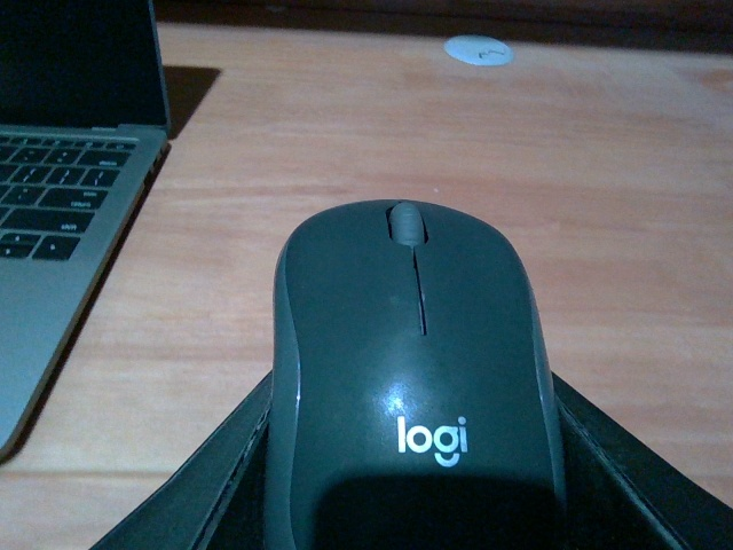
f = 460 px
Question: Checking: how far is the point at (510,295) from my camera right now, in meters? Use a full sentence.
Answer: From the viewpoint of this photo, the point at (510,295) is 0.090 meters away.

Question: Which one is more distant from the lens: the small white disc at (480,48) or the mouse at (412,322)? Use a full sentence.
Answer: Of the small white disc at (480,48) and the mouse at (412,322), the more distant from the viewpoint is the small white disc.

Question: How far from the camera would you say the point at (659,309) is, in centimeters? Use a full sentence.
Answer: Along the camera's viewing axis, the point at (659,309) is 23.8 centimeters out.

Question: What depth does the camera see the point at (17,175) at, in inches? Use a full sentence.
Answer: The distance between the lens and the point at (17,175) is 10.1 inches.

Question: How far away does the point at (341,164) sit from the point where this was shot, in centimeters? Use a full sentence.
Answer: The camera is separated from the point at (341,164) by 31.0 centimeters.

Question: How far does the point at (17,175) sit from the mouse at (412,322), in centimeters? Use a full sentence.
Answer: The estimated distance from the point at (17,175) to the mouse at (412,322) is 27.9 centimeters.

